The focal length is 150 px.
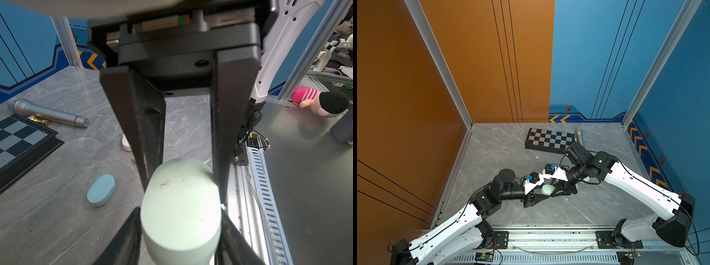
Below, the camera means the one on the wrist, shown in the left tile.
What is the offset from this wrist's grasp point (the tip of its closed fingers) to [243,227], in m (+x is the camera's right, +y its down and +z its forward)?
(0.138, 0.133, 0.212)

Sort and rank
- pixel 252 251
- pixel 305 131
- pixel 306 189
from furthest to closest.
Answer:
pixel 305 131 > pixel 306 189 > pixel 252 251

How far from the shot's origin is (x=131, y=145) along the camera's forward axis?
0.091m

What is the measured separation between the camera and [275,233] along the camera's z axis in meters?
0.303

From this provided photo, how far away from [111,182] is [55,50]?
701 millimetres

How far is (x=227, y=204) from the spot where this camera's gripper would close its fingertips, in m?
0.288

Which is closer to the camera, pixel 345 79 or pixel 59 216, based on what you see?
pixel 59 216

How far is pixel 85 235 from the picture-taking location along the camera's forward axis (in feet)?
0.899

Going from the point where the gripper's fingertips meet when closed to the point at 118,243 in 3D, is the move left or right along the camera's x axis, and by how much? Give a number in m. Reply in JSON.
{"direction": "left", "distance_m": 0.025}

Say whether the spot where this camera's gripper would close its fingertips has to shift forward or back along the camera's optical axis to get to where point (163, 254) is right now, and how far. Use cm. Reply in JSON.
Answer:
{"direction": "back", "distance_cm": 3.2}

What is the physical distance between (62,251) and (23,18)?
0.729m

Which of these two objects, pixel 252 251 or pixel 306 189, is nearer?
pixel 252 251

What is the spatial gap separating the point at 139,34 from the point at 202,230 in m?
0.092

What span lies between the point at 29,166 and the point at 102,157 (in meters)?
0.154

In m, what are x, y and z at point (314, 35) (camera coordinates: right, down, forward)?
(0.481, -0.313, 0.505)

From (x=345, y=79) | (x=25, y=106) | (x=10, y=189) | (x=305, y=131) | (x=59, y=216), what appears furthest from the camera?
(x=345, y=79)

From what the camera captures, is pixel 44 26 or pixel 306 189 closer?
pixel 306 189

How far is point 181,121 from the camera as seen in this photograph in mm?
507

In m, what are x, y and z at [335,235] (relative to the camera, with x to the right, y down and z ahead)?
(0.330, 0.200, 0.310)

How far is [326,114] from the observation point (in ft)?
1.822

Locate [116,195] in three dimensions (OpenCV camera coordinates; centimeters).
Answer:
(-13.0, 12.7, 32.6)

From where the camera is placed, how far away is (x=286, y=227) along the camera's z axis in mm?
312

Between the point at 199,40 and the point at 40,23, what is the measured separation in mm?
840

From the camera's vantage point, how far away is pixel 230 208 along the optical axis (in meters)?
0.331

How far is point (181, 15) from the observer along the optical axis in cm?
7.2

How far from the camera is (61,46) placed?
0.695 metres

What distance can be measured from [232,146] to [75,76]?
0.777 m
